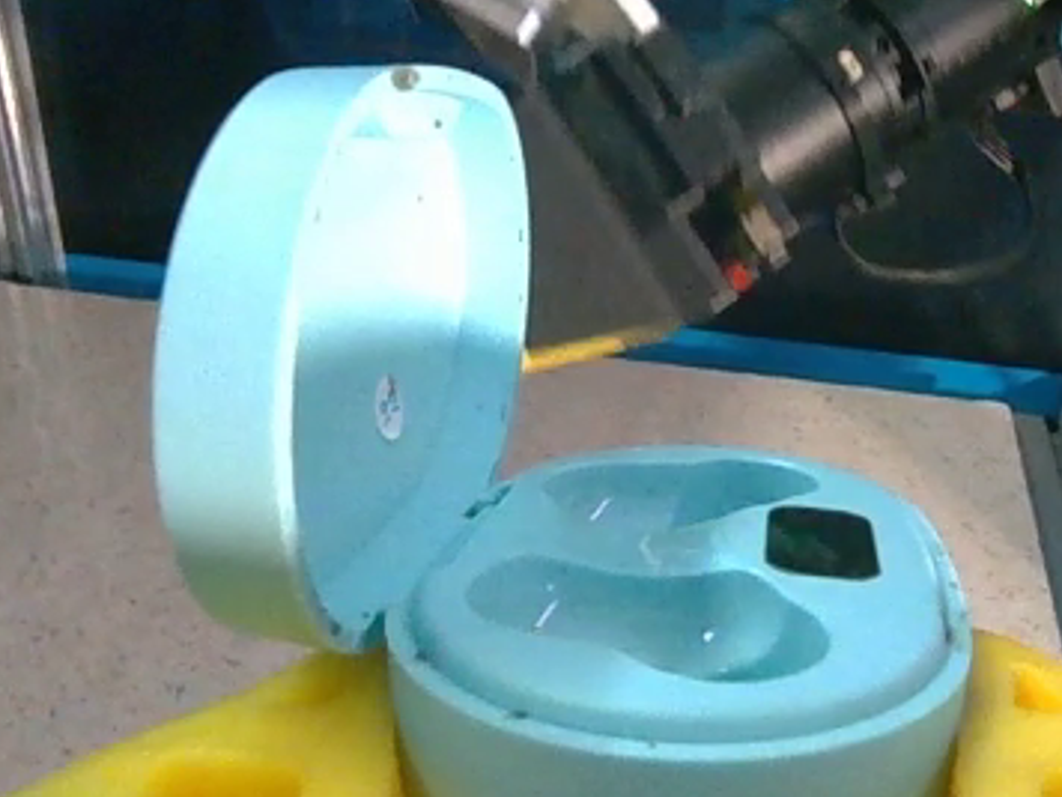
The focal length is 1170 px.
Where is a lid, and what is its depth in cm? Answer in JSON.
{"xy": [347, 276], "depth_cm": 8.8}
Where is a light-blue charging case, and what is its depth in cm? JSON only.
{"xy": [645, 619], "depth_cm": 7.7}
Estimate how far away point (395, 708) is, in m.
0.073
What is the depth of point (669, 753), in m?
0.061
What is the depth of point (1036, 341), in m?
0.744
